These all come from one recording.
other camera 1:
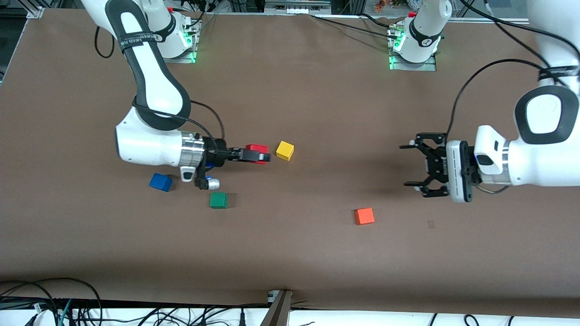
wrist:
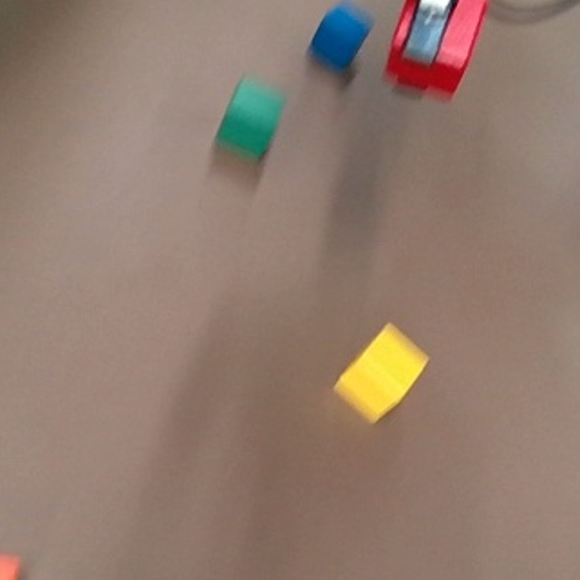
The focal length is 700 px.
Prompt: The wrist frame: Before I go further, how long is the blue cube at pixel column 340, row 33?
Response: ~7.9 cm.

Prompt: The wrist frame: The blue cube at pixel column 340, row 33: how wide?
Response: ~5.5 cm.

